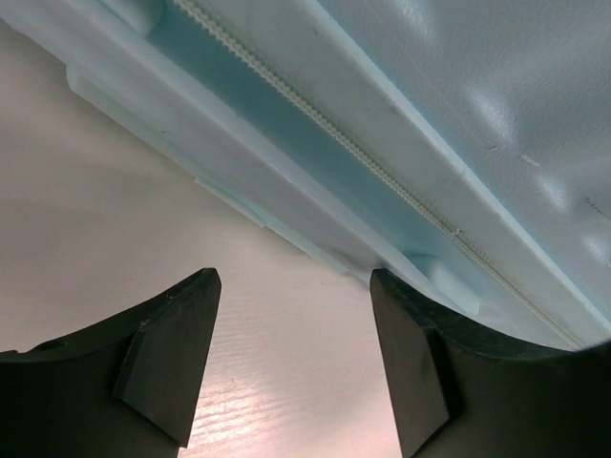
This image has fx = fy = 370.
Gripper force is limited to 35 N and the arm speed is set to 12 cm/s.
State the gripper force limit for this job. The gripper force limit is 35 N.
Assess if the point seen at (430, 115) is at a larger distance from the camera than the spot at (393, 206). no
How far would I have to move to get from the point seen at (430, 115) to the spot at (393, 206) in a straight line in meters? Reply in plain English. About 0.035m, straight-line.
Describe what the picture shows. Two black gripper fingers point toward a pale surface, with a light blue-grey object with a beaded cord or chain along it running diagonally across the upper right.
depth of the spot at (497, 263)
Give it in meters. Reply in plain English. Around 0.132m.
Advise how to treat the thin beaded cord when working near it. Avoid snagging or pulling it.
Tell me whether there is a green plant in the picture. No, there is no green plant in the picture.
